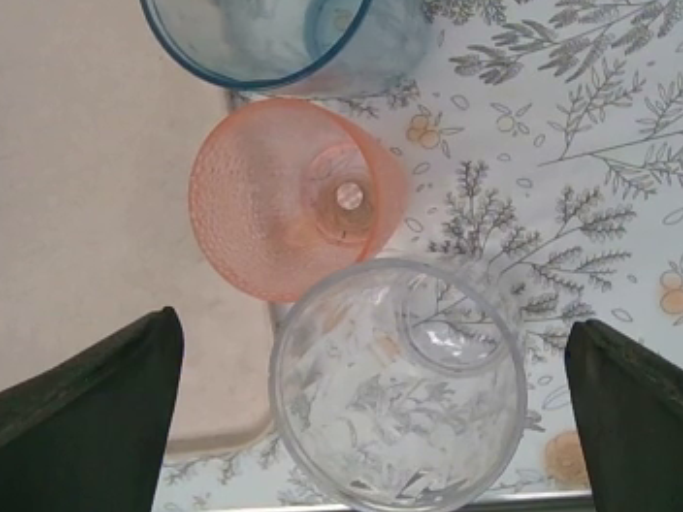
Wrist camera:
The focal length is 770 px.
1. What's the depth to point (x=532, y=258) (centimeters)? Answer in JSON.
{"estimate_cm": 36}
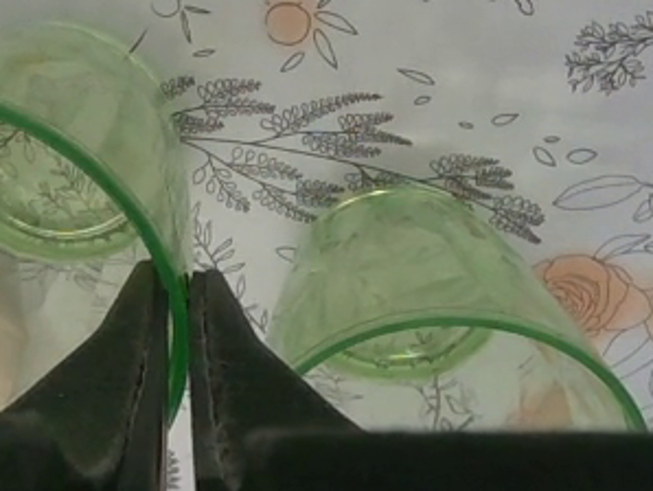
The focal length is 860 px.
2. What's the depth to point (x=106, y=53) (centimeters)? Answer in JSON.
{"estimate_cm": 20}
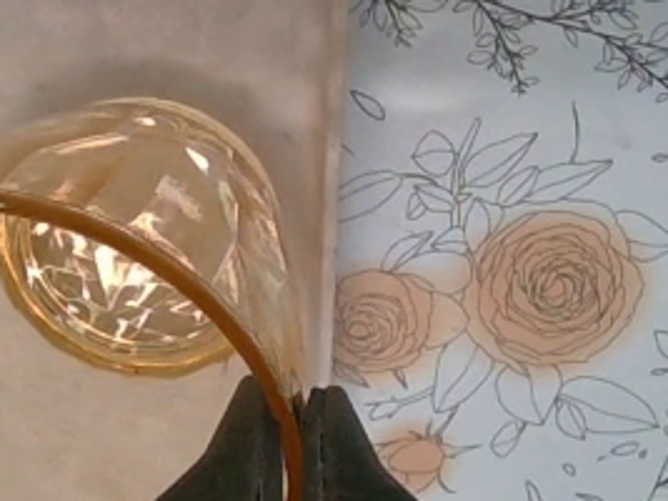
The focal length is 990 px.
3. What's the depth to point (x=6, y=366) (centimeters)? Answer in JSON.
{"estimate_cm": 23}
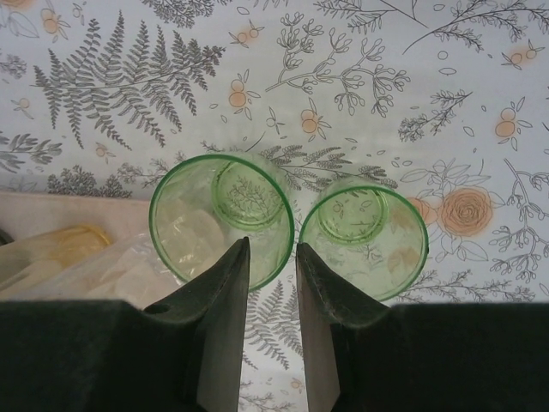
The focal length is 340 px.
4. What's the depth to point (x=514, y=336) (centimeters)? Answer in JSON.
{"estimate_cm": 3}
